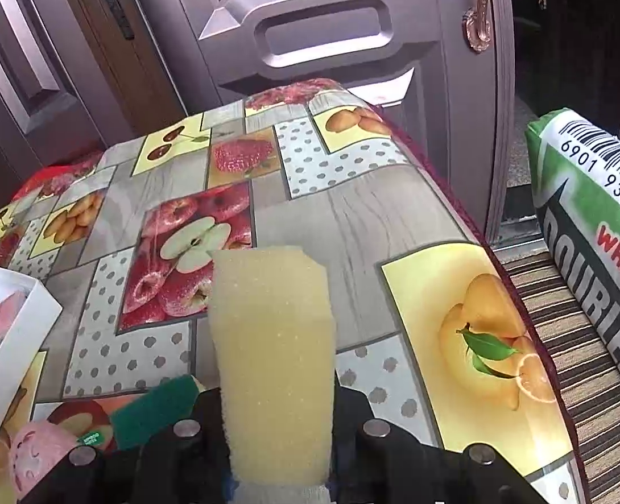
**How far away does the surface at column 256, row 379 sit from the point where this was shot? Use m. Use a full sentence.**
The camera sees the surface at column 256, row 379 at a depth of 0.071 m.

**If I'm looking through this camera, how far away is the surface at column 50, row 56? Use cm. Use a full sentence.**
The depth of the surface at column 50, row 56 is 55.7 cm.

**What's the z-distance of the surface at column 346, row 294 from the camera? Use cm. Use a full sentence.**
Looking through the camera, the surface at column 346, row 294 is about 22.7 cm away.

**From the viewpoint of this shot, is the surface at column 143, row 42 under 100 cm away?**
yes

